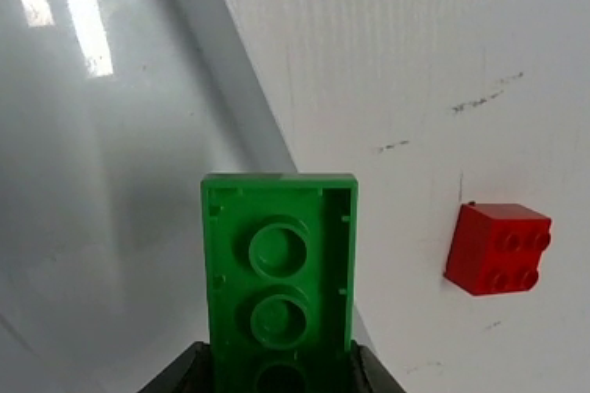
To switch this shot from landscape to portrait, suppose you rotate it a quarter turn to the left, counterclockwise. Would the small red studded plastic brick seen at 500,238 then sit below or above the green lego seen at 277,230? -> above
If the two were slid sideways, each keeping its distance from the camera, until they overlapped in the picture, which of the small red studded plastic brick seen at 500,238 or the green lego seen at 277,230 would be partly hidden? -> the small red studded plastic brick
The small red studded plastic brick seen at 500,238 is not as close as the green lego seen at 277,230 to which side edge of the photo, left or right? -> left
